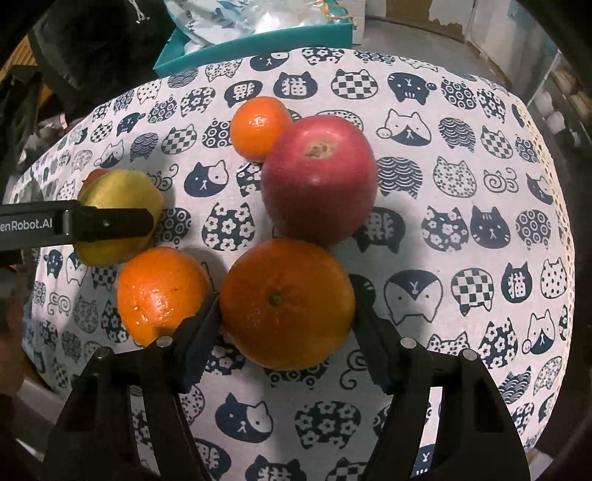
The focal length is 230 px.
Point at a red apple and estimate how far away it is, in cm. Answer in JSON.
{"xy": [319, 177], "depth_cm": 10.3}
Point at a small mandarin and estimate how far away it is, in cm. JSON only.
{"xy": [258, 127], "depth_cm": 13.4}
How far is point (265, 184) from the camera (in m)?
0.122
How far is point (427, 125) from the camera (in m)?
0.152
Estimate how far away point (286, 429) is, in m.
0.108
